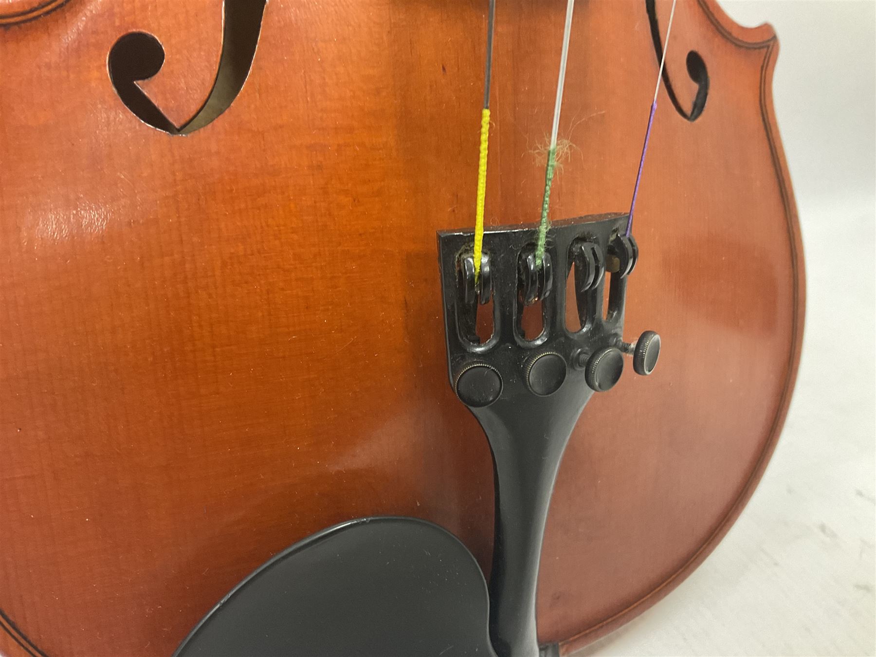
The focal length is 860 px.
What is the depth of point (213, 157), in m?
0.198
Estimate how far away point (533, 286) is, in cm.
19.8
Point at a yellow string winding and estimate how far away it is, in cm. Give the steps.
Pixel: (481, 190)
Edges: (476, 281), (484, 108)
Apparent size = sqrt((484 - 476)^2 + (281 - 108)^2) = 173 px
Actual size ≈ 3.9 cm
Depth = focal length * actual size / apparent size = 860 * 3.9 / 173 = 19.4 cm
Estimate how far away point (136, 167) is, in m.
0.196
